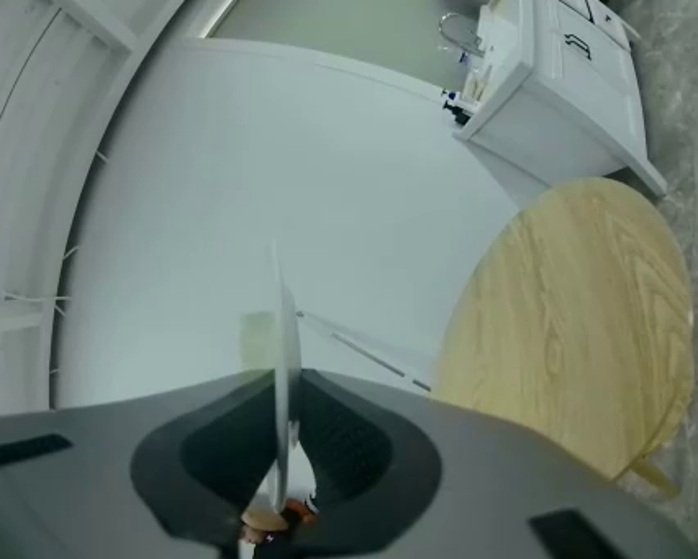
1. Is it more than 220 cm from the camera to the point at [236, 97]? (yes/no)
no
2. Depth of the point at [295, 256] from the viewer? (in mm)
Maybe 1029 mm.
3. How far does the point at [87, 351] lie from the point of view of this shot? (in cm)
It's roughly 106.8 cm from the lens.
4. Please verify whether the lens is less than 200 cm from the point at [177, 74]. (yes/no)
yes
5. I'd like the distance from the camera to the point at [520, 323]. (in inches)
The point at [520, 323] sits about 16.8 in away.
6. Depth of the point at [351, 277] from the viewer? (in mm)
1038 mm.
